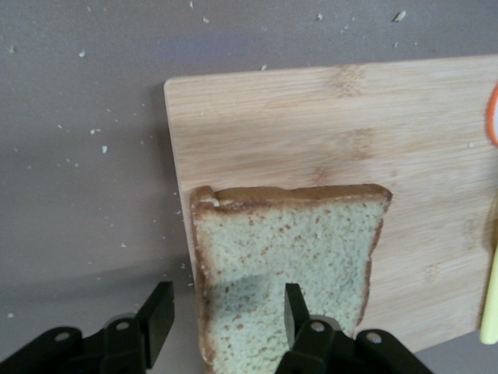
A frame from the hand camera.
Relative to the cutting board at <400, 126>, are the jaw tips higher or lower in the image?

lower

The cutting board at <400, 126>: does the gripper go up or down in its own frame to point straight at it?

up

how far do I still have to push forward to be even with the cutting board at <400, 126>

3.1 cm

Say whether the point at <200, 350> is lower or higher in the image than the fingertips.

lower

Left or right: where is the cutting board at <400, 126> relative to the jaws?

right

